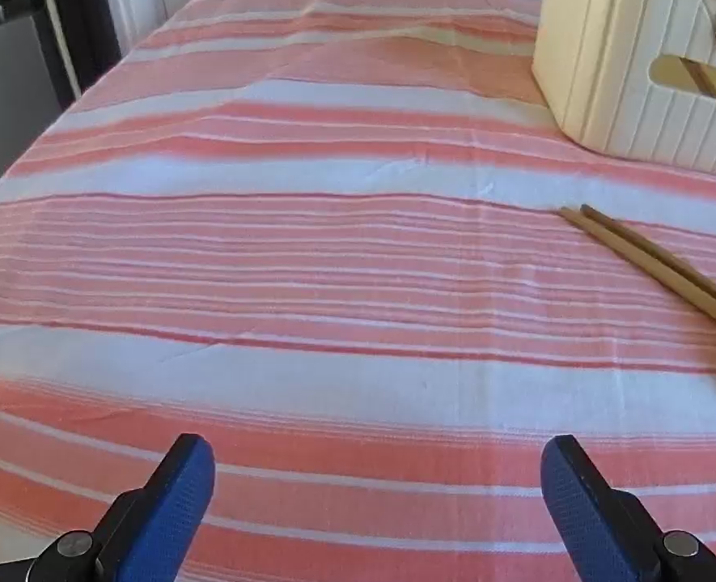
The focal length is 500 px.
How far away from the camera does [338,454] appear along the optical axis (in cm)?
13.9

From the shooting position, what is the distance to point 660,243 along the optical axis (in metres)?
0.195

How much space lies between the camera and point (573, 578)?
0.109 metres

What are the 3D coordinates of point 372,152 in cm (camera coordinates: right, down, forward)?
(0.7, -6.8, 23.8)

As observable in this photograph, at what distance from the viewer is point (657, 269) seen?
179 mm

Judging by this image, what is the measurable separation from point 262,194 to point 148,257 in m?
0.058

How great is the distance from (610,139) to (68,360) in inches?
10.77

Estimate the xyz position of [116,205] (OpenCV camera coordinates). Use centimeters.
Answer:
(-11.8, -4.3, 22.2)

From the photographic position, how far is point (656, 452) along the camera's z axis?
0.132 metres

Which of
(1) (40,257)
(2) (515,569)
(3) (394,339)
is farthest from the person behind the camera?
(1) (40,257)

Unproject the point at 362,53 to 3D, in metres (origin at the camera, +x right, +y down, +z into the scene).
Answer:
(0.002, -0.165, 0.320)

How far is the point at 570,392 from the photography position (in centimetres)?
14.9

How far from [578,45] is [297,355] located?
211 millimetres

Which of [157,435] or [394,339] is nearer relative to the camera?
[157,435]

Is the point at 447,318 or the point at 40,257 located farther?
the point at 40,257

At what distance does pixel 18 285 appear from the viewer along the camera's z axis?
0.625ft

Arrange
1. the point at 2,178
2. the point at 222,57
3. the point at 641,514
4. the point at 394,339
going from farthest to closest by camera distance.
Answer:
the point at 222,57, the point at 2,178, the point at 394,339, the point at 641,514

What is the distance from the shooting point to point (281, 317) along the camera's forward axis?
0.173 meters

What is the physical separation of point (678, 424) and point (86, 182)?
0.290 meters

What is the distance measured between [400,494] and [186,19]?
19.38 inches

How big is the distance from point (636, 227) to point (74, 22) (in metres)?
0.770

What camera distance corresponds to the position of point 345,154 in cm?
23.7

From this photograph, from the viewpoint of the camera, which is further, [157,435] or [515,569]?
[157,435]
